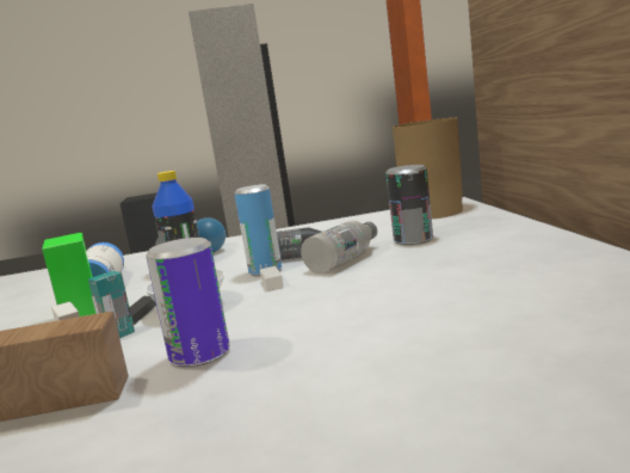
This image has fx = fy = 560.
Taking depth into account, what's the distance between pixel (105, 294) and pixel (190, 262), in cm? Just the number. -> 17.8
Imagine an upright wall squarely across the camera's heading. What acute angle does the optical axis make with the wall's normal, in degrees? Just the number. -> 13
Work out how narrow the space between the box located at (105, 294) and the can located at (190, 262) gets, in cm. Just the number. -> 10.6
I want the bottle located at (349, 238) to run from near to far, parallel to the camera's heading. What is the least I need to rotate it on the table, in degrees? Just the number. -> 40
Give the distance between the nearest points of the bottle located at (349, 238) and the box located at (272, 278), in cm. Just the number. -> 4.2
